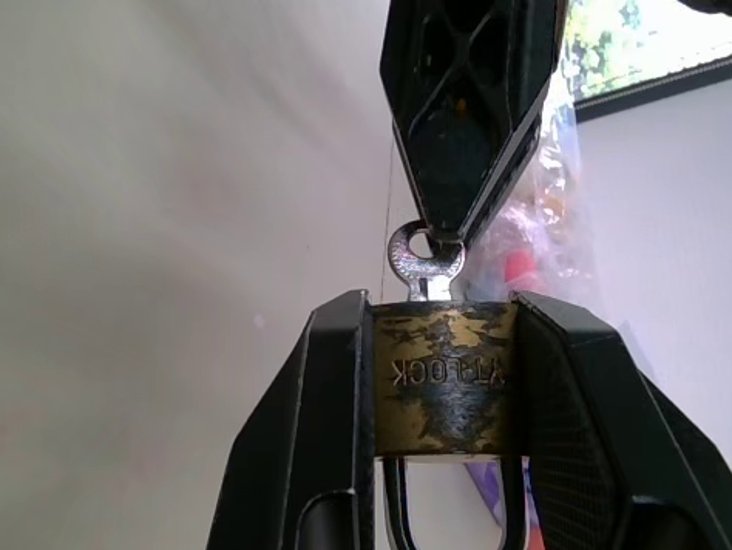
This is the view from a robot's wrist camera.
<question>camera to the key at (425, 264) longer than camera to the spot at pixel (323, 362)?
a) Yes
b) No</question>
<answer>a</answer>
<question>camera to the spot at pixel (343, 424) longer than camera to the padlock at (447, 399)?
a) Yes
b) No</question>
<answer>b</answer>
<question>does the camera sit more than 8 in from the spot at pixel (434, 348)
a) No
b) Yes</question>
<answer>a</answer>
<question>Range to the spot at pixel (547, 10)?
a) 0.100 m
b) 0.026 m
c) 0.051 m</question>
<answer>a</answer>
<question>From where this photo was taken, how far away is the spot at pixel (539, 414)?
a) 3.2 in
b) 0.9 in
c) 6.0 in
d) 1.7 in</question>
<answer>a</answer>
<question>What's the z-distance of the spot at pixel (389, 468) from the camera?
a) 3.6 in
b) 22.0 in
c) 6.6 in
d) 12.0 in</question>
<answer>a</answer>
